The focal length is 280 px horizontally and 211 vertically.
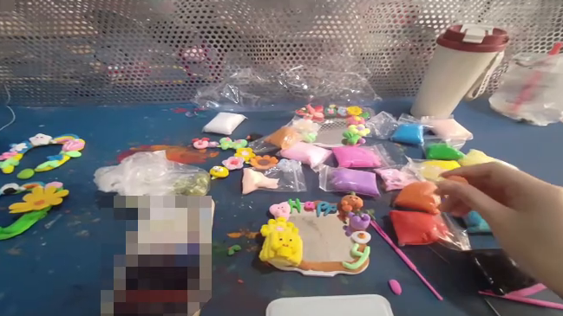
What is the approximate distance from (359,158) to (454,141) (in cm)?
16.7

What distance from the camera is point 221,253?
0.980ft

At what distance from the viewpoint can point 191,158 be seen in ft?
1.393

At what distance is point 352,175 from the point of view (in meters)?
0.349

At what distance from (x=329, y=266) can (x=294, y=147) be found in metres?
0.205

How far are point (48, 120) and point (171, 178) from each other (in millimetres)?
359

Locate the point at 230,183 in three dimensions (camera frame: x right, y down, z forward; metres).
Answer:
(-0.069, 0.046, 0.374)

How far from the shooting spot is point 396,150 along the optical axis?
0.425 meters

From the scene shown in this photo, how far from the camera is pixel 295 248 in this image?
0.257 metres

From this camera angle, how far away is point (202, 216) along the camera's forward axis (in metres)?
0.317

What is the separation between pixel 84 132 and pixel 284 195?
0.388m

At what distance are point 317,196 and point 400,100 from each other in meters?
0.327

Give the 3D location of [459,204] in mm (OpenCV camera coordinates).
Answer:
(160, 55, 246)

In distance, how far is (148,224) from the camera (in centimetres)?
29.3

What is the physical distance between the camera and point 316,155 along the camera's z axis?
1.291 feet

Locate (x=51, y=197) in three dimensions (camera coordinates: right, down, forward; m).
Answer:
(-0.281, 0.064, 0.345)

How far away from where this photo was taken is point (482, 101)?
549 mm
